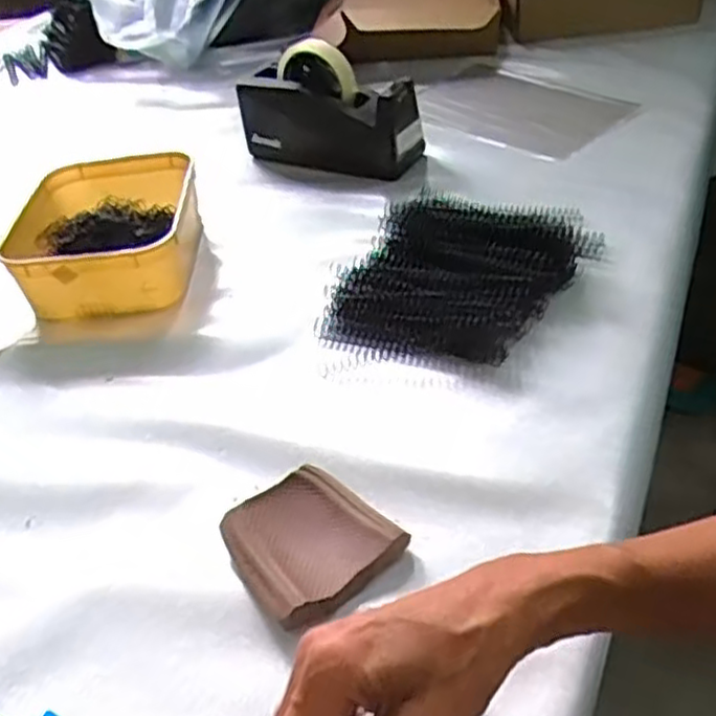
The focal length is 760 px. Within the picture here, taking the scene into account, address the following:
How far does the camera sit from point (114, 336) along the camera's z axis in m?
0.67

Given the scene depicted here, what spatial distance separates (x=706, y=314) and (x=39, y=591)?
1461mm

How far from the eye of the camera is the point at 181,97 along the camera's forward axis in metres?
1.13

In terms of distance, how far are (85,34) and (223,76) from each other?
242 millimetres

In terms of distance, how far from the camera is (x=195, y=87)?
1160mm

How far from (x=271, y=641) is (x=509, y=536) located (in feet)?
0.49

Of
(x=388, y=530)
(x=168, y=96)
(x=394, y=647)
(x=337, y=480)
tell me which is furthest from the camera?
(x=168, y=96)

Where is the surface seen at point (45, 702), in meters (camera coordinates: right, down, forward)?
(-0.165, 0.182, 0.403)

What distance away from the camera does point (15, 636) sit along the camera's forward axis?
1.427 ft

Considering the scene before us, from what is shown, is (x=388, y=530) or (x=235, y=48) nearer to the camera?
(x=388, y=530)

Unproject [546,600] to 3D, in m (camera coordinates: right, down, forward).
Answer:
(0.071, 0.091, 0.288)

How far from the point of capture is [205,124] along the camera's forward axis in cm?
101.1

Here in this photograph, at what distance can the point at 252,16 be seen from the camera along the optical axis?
121.5 cm

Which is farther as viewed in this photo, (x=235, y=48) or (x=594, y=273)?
(x=235, y=48)

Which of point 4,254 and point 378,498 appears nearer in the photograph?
point 378,498

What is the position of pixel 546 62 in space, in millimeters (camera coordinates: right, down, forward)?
(270, -423, 1092)

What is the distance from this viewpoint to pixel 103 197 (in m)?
0.81

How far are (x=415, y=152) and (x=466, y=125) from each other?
0.12 meters

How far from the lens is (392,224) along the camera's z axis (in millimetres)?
701

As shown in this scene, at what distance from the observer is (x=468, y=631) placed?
0.28m

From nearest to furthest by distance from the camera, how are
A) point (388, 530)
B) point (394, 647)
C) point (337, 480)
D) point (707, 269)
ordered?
point (394, 647), point (388, 530), point (337, 480), point (707, 269)

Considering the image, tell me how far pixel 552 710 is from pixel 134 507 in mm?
289

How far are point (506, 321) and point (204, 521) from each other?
10.16 inches
